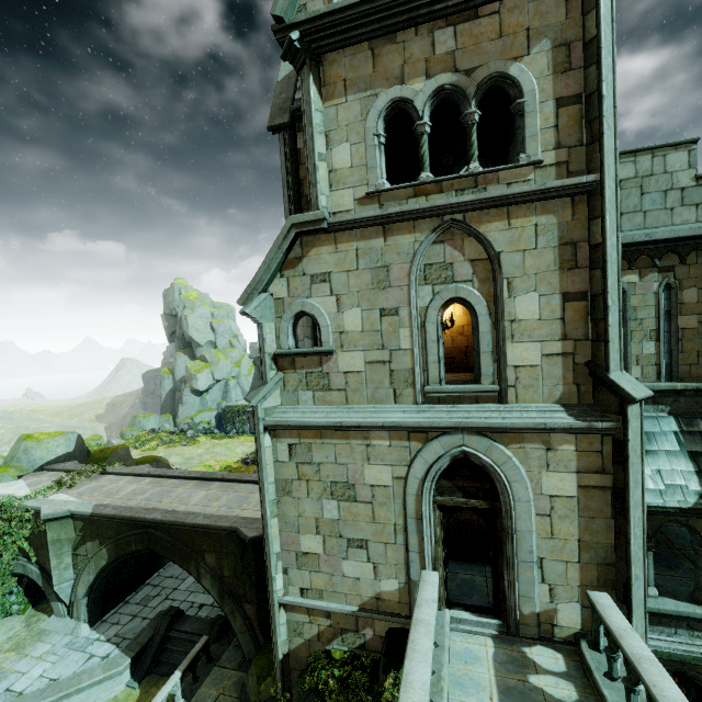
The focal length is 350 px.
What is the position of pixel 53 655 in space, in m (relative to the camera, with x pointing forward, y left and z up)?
(13.18, 11.18, -11.43)

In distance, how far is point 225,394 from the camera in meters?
49.0

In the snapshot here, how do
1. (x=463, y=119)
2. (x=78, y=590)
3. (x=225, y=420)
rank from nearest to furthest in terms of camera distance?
(x=463, y=119) → (x=78, y=590) → (x=225, y=420)

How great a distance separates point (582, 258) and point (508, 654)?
7.92m

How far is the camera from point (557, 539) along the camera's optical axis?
701 cm

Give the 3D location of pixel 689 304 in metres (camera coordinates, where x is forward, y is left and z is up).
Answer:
(8.34, -8.04, 1.11)

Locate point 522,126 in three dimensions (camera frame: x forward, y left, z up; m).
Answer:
(6.83, -3.34, 4.37)

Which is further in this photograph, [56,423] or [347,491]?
[56,423]

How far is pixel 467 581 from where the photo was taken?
879cm

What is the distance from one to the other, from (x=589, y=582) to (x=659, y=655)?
3053mm

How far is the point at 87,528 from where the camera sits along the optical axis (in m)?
14.0

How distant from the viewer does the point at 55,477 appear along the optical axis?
18.3 metres

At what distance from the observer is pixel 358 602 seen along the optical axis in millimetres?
8312

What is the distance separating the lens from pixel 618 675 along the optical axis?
5941 millimetres

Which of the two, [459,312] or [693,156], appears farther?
[459,312]

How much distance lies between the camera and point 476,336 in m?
7.45

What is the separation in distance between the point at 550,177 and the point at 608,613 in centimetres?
790

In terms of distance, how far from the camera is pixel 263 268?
8.21 m

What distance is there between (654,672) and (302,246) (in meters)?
9.27

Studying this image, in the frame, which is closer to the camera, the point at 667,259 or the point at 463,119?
the point at 463,119

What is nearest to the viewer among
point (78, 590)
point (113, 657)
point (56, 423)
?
point (113, 657)

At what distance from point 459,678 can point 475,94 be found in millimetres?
11106

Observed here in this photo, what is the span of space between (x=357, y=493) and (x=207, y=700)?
9507 millimetres
